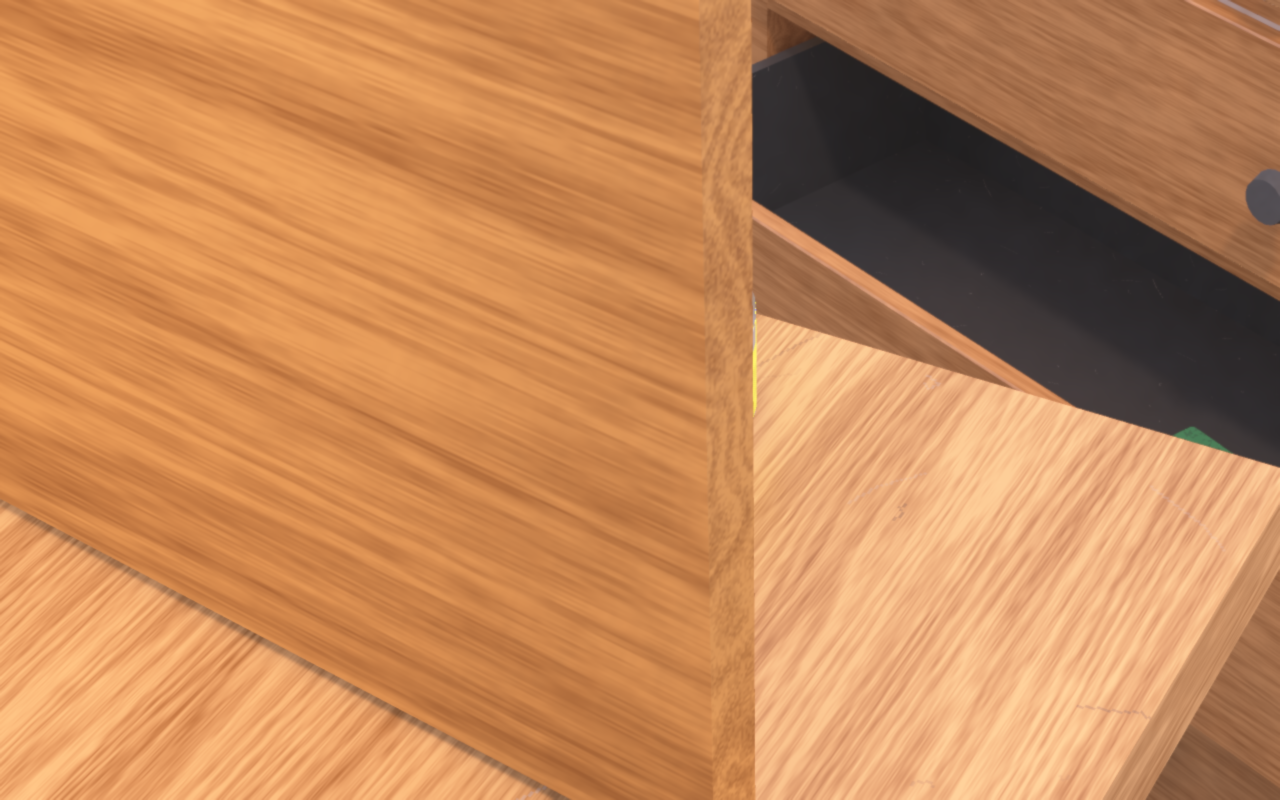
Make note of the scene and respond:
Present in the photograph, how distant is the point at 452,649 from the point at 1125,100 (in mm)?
968

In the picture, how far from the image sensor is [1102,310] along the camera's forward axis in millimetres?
1687

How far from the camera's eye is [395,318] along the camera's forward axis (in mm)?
532

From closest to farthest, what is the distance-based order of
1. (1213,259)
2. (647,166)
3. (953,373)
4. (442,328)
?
(647,166), (442,328), (953,373), (1213,259)

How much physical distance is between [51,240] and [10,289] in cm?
2.5

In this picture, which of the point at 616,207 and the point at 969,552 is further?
the point at 969,552

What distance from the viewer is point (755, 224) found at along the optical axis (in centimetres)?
154.0

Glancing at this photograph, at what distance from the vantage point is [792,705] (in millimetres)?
601

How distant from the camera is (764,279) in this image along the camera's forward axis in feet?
5.101

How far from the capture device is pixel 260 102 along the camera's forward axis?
20.62 inches

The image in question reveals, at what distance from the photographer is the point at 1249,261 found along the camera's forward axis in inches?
57.04

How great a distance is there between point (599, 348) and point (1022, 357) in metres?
1.174

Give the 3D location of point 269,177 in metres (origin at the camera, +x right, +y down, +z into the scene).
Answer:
(-0.069, -0.042, 0.534)

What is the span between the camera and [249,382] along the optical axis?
0.572 m

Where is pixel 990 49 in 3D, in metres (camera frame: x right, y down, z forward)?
(0.190, -0.190, 1.547)

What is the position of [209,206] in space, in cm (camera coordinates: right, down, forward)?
(-8.3, -3.7, 55.0)

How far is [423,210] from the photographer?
1.674 ft

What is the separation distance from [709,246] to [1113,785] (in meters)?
0.176

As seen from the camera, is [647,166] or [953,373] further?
[953,373]

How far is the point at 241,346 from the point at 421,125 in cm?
8.9

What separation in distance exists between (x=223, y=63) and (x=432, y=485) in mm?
91

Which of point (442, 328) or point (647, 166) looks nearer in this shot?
point (647, 166)

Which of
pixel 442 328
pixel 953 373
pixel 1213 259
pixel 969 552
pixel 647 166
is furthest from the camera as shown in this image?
pixel 1213 259
